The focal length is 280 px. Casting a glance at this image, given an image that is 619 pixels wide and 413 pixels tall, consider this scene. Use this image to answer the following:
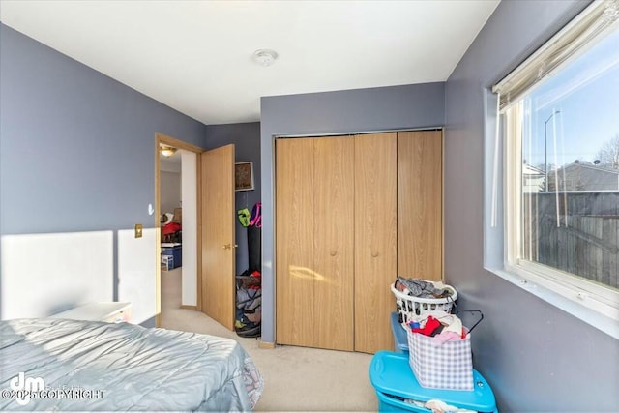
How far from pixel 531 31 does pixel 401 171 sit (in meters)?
1.38

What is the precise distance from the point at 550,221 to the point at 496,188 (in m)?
0.36

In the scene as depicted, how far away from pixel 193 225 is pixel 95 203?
157cm

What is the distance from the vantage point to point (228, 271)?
121 inches

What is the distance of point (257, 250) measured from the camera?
11.0ft

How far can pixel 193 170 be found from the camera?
11.9 feet

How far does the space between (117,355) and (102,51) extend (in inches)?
75.3

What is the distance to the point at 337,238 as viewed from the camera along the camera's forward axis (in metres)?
2.59

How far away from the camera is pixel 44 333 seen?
1.34 meters

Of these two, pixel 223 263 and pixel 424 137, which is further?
pixel 223 263

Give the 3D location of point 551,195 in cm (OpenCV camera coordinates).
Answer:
(101, -4, 118)

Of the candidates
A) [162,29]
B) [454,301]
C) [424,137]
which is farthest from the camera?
[424,137]

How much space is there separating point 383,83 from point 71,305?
2914 millimetres

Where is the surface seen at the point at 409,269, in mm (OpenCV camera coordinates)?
(871, 547, 2449)

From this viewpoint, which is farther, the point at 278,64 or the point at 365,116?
the point at 365,116

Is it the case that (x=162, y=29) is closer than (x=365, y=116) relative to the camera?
Yes

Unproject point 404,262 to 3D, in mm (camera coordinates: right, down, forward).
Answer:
(831, 489, 2455)

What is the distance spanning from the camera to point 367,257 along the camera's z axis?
252cm

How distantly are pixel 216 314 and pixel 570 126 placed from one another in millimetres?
3429

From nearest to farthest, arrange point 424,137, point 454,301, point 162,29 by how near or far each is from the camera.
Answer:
point 162,29 < point 454,301 < point 424,137

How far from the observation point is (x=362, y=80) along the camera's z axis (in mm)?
2352

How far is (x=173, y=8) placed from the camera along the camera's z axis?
4.85ft

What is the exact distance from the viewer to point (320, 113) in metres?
2.58
